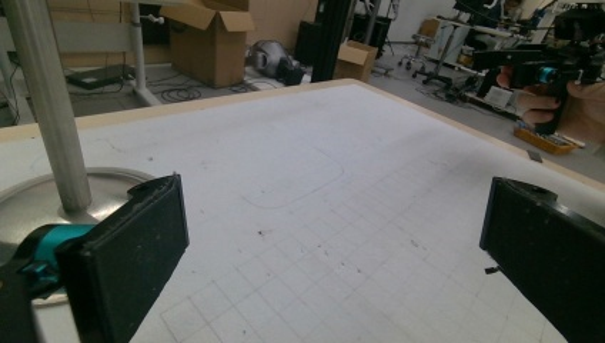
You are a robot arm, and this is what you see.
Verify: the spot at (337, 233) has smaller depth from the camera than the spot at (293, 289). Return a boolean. false
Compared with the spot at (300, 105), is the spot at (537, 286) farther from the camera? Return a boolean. false
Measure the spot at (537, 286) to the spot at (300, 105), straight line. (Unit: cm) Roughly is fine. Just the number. 50
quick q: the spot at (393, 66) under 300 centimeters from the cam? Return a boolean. false
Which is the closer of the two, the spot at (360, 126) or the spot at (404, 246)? spot at (404, 246)
